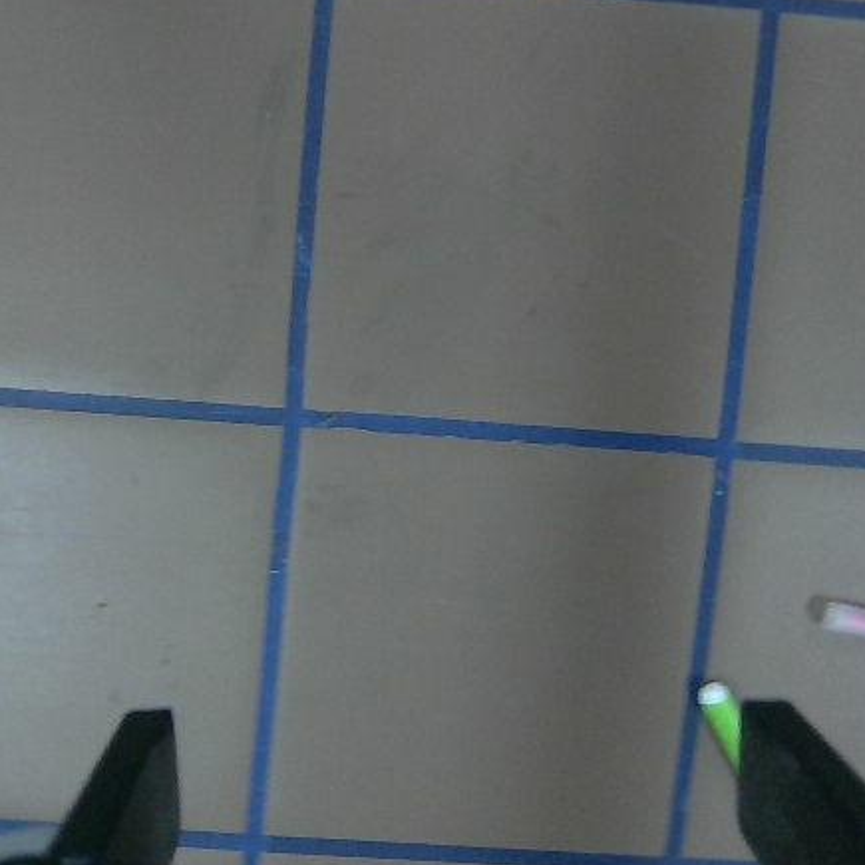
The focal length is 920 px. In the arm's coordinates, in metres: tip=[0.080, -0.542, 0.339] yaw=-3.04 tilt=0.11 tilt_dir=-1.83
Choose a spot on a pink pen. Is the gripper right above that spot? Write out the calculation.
Pink pen: at (848, 619)
Spot straight below the gripper: (383, 491)
Gap right in the picture ≈ 0.256 m
Gap up in the picture ≈ -0.077 m
Picture right, in the arm's axes = (cos(yaw), sin(yaw)) = (cos(-3.04), sin(-3.04)) = (-0.995, -0.101)
Picture up, in the arm's axes = (-sin(yaw), cos(yaw)) = (0.101, -0.995)
Move = gap right × picture right + gap up × picture up = 0.256 × (-0.995, -0.101) + (-0.077) × (0.101, -0.995) = (-0.262, 0.051) m
Goal = tip + move = (0.080, -0.542) + (-0.262, 0.051) = (-0.182, -0.491) m
Distance to move = √((-0.262)² + 0.051²) = 0.267 m
Lined up (within 0.02 m)? 0.267 ≥ 0.02, so no
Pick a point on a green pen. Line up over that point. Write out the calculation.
Green pen: at (716, 698)
Spot straight below the gripper: (383, 491)
Gap right in the picture ≈ 0.181 m
Gap up in the picture ≈ -0.119 m
Picture right, in the arm's axes = (cos(yaw), sin(yaw)) = (cos(-3.04), sin(-3.04)) = (-0.995, -0.101)
Picture up, in the arm's axes = (-sin(yaw), cos(yaw)) = (0.101, -0.995)
Move = gap right × picture right + gap up × picture up = 0.181 × (-0.995, -0.101) + (-0.119) × (0.101, -0.995) = (-0.192, 0.100) m
Goal = tip + move = (0.080, -0.542) + (-0.192, 0.100) = (-0.112, -0.442) m
Distance to move = √((-0.192)² + 0.100²) = 0.216 m
Lined up before the move (within 0.02 m)? 0.216 ≥ 0.02, so no
